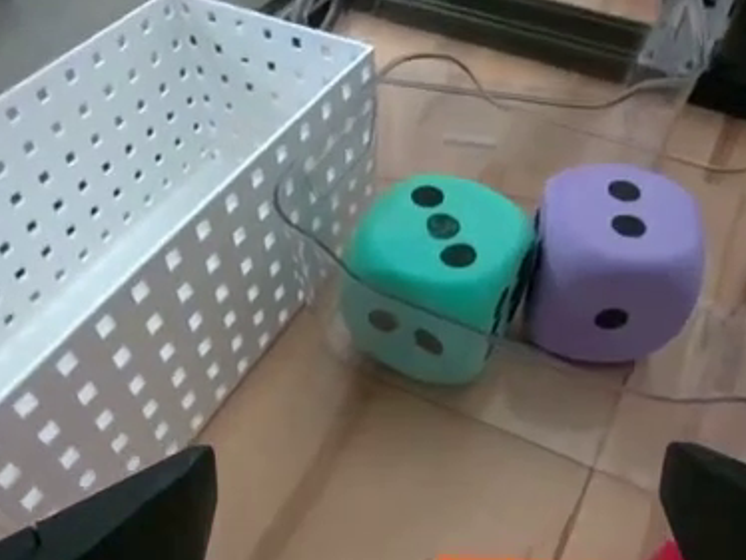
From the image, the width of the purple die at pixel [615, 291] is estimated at 0.08 meters.
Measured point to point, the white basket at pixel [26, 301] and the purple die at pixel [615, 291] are 0.33 meters apart.
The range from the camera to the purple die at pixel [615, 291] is 0.33 meters.
